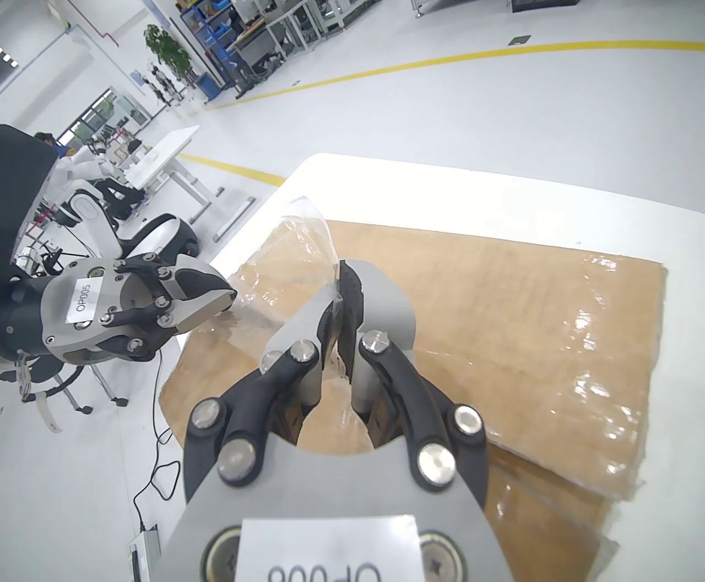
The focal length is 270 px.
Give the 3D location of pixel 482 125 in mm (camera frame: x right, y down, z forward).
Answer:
(753, -839, 1351)

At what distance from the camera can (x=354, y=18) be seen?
374.8 centimetres

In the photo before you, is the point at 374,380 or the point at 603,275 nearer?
the point at 374,380

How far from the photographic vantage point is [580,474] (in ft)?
0.30

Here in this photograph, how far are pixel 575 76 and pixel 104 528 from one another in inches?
128.40

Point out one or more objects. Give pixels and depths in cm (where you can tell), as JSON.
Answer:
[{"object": "tape", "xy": [303, 236]}, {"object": "box", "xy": [495, 309], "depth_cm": 14.5}]

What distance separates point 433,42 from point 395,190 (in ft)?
8.49

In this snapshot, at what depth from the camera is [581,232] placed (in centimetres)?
29.0

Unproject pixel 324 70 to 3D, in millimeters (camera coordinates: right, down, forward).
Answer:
(-201, -2550, 3072)

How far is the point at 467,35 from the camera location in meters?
1.93

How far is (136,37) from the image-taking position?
494.3 cm

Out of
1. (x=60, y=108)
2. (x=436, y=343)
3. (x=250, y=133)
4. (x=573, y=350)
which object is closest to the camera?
(x=573, y=350)

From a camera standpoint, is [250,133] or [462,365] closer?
[462,365]

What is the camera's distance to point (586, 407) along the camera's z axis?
0.338ft

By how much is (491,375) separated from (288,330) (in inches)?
4.07

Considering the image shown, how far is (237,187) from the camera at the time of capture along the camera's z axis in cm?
242.1

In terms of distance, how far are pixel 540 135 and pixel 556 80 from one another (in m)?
0.45

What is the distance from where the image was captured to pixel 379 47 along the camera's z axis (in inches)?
103.21
